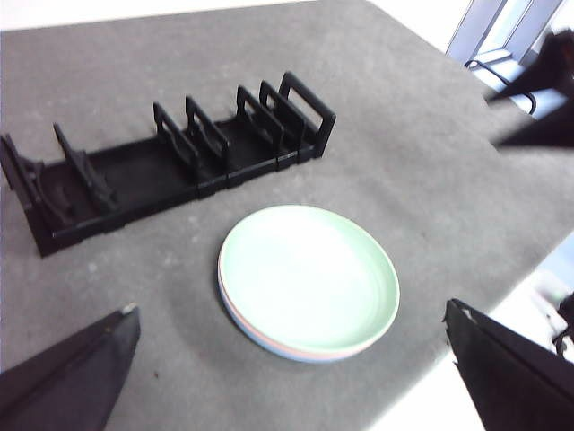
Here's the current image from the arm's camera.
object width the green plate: 21cm
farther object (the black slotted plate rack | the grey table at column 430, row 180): the grey table
